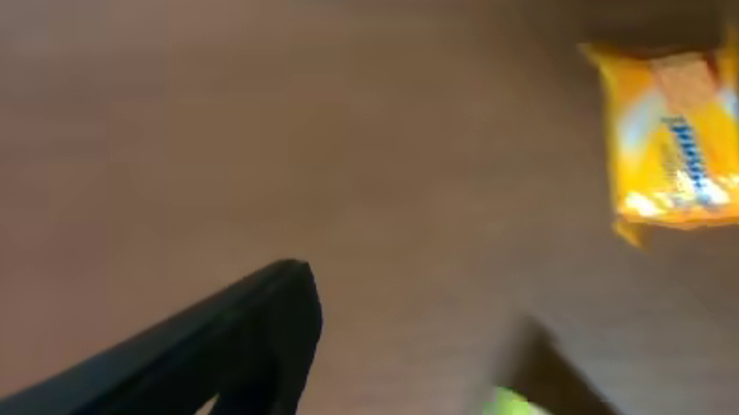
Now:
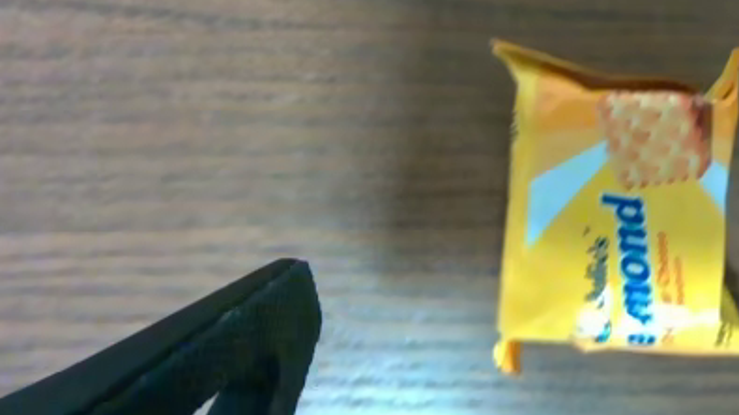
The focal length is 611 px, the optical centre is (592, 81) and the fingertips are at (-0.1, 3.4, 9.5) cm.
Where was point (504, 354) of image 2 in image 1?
[625, 230]
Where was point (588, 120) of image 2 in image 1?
[644, 78]
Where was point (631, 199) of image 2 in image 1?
[677, 117]
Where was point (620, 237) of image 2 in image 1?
[675, 140]
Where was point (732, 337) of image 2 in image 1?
out of view
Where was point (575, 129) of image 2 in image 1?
[637, 86]
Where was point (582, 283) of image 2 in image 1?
[661, 171]
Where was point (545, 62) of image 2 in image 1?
[611, 50]
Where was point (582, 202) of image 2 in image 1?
[649, 127]
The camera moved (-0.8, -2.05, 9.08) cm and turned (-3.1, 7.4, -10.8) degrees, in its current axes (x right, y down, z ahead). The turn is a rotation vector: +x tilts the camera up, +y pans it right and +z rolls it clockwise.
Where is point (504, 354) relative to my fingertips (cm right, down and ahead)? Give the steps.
In image 1: (625, 230)
Lens distortion: small
With the camera's turn undone = (625, 230) rotated by (3.1, -7.4, 10.8) degrees = (521, 192)
Parallax in y = 192 - 354 = -162 px
Pixels from centre = 192 - 81 = 111 px
Depth = (focal length × move down - pixels from centre × move ahead) / parallax = (611 × (-2.05) - 111 × 9.08) / (-162) = (-1252.55 - 1007.88) / (-162) = -2260.43 / (-162) = 14.0 cm
Right of the camera = (x - centre x) × depth / focal length = (504 - 592) × 14.0 / 611 = -2.0 cm
Down from the camera = (y - centre y) × depth / focal length = (354 - 81) × 14.0 / 611 = 6.3 cm
From the fingertips = (right, down, depth) - fingertips = (-2.0, 6.3, 14.0) - (-0.1, 3.4, 9.5) = (-1.9, 2.9, 4.5) cm
Is that point where the fingertips would close? no
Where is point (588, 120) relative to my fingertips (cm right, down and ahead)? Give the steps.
In image 1: (644, 78)
Lens distortion: small
With the camera's turn undone = (644, 78) rotated by (3.1, -7.4, 10.8) degrees = (568, 47)
Parallax in y = 47 - 120 = -73 px
Pixels from centre = 47 - 81 = -34 px
Depth = (focal length × move down - pixels from centre × move ahead) / parallax = (611 × (-2.05) - (-34) × 9.08) / (-73) = (-1252.55 - (-308.72)) / (-73) = -943.83 / (-73) = 12.9 cm
Right of the camera = (x - centre x) × depth / focal length = (588 - 592) × 12.9 / 611 = -0.1 cm
Down from the camera = (y - centre y) × depth / focal length = (120 - 81) × 12.9 / 611 = 0.8 cm
From the fingertips = (right, down, depth) - fingertips = (-0.1, 0.8, 12.9) - (-0.1, 3.4, 9.5) = (0.0, -2.6, 3.4) cm
Is that point where the fingertips would close? no
